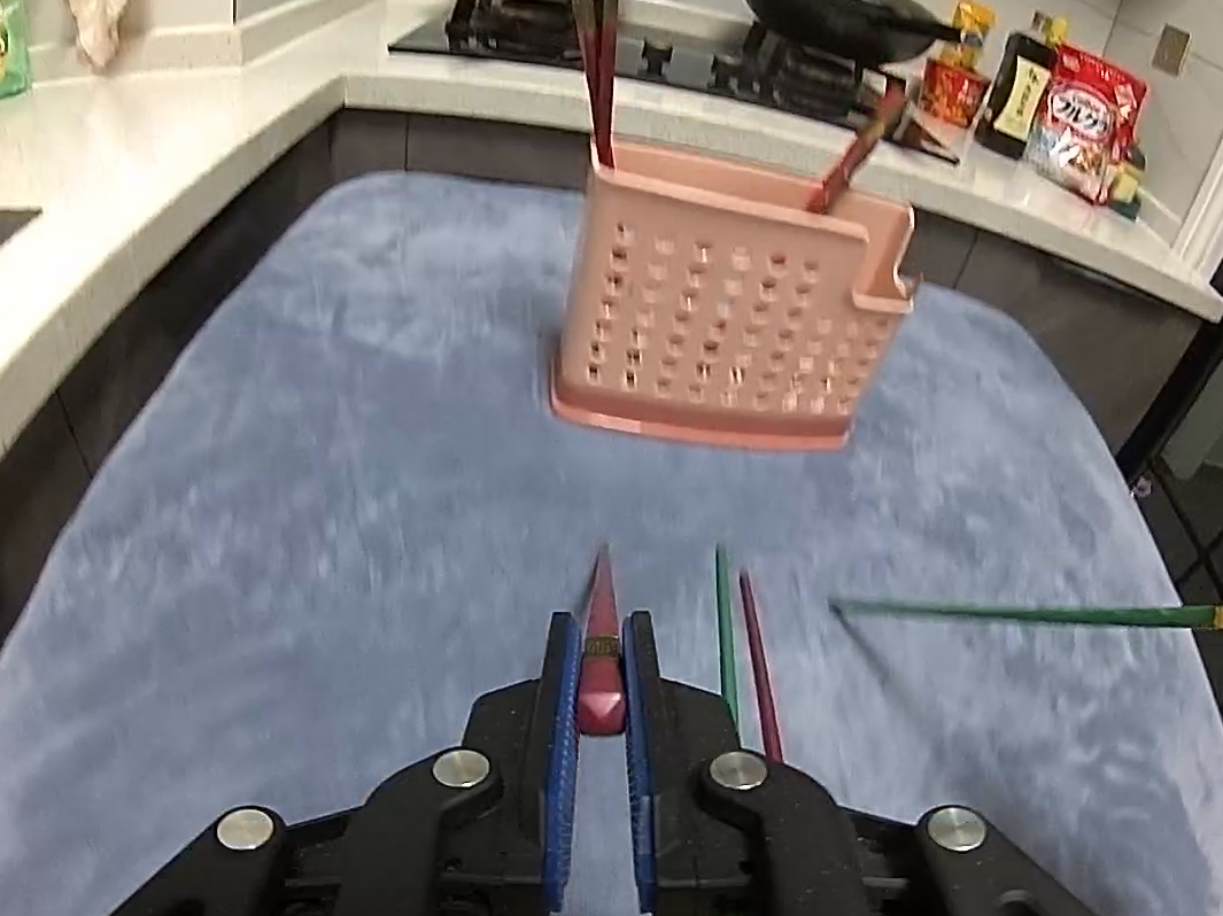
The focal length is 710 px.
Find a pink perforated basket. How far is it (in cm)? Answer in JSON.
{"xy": [726, 324], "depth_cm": 35.5}
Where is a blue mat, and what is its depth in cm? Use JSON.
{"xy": [324, 530], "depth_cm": 31.1}
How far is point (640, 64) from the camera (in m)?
0.827
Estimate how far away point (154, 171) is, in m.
0.440
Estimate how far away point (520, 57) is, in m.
0.770
